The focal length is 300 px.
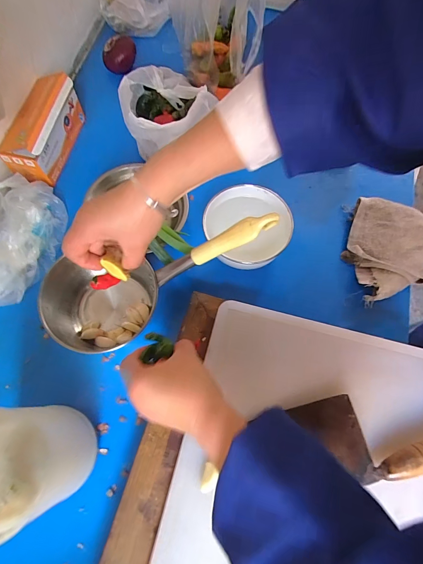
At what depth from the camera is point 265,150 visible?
29.9 cm

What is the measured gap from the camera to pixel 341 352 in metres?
0.42

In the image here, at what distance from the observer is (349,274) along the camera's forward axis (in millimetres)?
521

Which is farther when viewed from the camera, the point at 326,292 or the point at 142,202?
the point at 326,292

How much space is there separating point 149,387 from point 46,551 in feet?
1.01

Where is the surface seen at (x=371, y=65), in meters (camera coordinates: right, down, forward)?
(0.112, -0.151, 0.222)

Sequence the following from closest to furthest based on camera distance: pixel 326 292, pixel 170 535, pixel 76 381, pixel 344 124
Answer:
pixel 344 124 → pixel 170 535 → pixel 76 381 → pixel 326 292

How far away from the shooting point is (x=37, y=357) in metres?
0.47

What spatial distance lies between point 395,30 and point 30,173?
1.825ft

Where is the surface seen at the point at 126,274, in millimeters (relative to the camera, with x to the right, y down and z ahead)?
(-100, -7, 359)

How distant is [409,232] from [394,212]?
43 mm

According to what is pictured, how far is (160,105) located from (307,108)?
1.447ft

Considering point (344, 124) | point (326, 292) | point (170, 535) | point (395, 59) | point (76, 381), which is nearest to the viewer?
point (395, 59)

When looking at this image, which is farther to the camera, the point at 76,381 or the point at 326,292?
the point at 326,292

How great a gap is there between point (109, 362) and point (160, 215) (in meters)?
0.27

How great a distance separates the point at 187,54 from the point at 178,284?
1.590 ft

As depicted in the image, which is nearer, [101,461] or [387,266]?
[101,461]

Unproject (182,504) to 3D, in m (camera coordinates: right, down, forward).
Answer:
(-0.034, 0.266, 0.350)

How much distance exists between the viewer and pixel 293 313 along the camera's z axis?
51.0 centimetres

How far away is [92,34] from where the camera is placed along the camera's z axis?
715 millimetres

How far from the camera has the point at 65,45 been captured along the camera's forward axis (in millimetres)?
653

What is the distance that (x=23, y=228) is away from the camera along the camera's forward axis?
0.49 meters

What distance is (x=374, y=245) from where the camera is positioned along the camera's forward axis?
51.4 centimetres
